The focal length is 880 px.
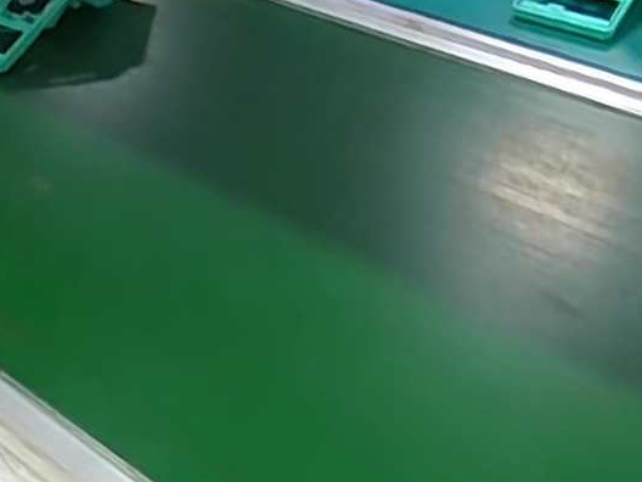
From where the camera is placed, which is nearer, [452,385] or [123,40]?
[123,40]

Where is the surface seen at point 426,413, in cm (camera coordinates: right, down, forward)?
(9.7, 15.9, 84.3)

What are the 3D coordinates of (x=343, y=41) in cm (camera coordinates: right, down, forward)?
(2.0, -17.5, 77.1)

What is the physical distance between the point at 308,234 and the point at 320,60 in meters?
0.16

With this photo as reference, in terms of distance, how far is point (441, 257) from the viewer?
83.6 centimetres

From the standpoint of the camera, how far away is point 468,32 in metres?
0.69

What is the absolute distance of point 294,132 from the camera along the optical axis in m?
0.79

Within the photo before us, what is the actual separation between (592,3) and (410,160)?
20.4 centimetres

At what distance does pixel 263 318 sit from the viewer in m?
0.82

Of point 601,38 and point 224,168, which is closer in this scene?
point 601,38

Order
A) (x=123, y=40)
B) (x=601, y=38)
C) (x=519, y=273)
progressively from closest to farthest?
(x=601, y=38)
(x=123, y=40)
(x=519, y=273)

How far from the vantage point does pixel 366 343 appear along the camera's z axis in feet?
2.74

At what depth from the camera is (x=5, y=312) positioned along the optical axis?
0.76 m

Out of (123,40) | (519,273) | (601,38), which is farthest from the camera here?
(519,273)

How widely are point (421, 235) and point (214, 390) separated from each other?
23.8 cm

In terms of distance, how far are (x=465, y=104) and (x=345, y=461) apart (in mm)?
344

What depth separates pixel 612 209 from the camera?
824mm

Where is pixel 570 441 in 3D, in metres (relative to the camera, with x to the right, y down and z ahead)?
(0.227, 0.181, 0.836)

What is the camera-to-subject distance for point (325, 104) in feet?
2.59

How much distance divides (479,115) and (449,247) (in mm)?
125

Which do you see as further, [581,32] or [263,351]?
[263,351]

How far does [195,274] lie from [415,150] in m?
0.23

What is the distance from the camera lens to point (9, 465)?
1.210 feet
